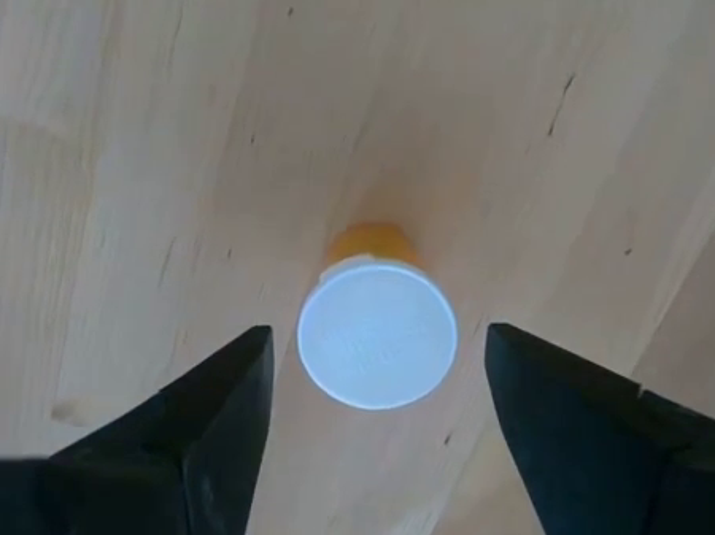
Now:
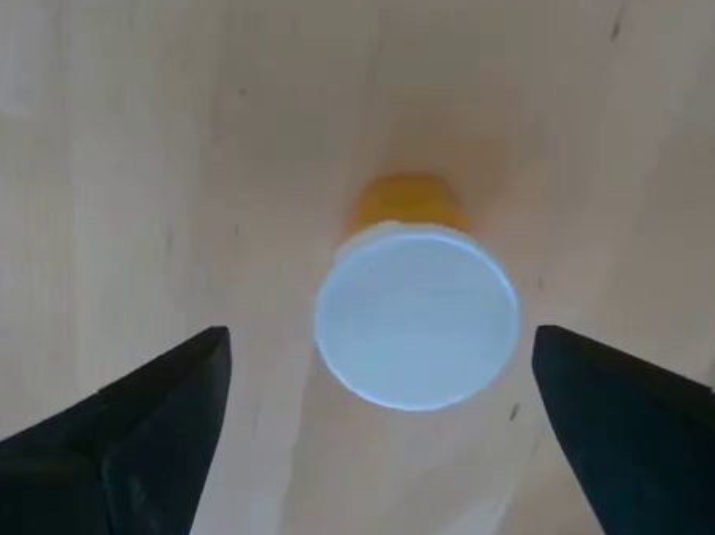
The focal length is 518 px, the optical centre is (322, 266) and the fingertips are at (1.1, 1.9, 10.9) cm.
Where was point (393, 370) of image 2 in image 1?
[358, 374]
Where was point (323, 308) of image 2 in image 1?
[306, 320]
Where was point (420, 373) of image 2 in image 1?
[379, 378]
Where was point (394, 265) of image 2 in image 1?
[367, 288]
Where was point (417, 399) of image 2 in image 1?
[376, 400]
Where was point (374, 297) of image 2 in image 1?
[349, 312]
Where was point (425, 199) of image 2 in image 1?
[391, 243]
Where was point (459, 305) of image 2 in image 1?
[414, 326]
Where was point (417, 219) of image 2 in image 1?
[387, 256]
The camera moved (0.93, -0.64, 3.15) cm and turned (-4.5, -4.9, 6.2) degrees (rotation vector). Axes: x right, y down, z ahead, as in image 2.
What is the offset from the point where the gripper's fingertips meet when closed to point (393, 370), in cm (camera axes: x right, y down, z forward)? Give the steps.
Match in image 1: (358, 374)
Lens distortion: small
With the camera's turn undone = (358, 374) rotated by (4.5, 4.9, -6.2) degrees = (411, 326)
Disparity in y = 326 - 370 = -44 px
Pixels from centre = 326 - 266 = 60 px
Depth = (focal length × move down - pixels from centre × move ahead) / disparity = (518 × (-0.64) - 60 × 3.15) / (-44) = (-331.52 - 189) / (-44) = -520.52 / (-44) = 11.8 cm
Right of the camera = (x - centre x) × depth / focal length = (393 - 322) × 11.8 / 518 = 1.6 cm
Down from the camera = (y - centre y) × depth / focal length = (370 - 266) × 11.8 / 518 = 2.4 cm
Offset = (right, down, depth) - fingertips = (1.6, 2.4, 11.8) - (1.1, 1.9, 10.9) = (0.5, 0.5, 0.9) cm
Would the fingertips close on that exact spot? maybe
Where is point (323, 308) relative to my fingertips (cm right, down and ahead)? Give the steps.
Match in image 1: (306, 320)
Lens distortion: small
With the camera's turn undone = (306, 320) rotated by (4.5, 4.9, -6.2) degrees = (354, 278)
Disparity in x = 354 - 323 = 31 px
Pixels from centre = 354 - 322 = 32 px
Depth = (focal length × move right - pixels from centre × move ahead) / disparity = (518 × 0.93 - 32 × 3.15) / 31 = (481.74 - 100.8) / 31 = 380.94 / 31 = 12.3 cm
Right of the camera = (x - centre x) × depth / focal length = (323 - 322) × 12.3 / 518 = 0.0 cm
Down from the camera = (y - centre y) × depth / focal length = (308 - 266) × 12.3 / 518 = 1.0 cm
Offset = (right, down, depth) - fingertips = (0.0, 1.0, 12.3) - (1.1, 1.9, 10.9) = (-1.1, -0.9, 1.4) cm
Would the fingertips close on that exact spot? no
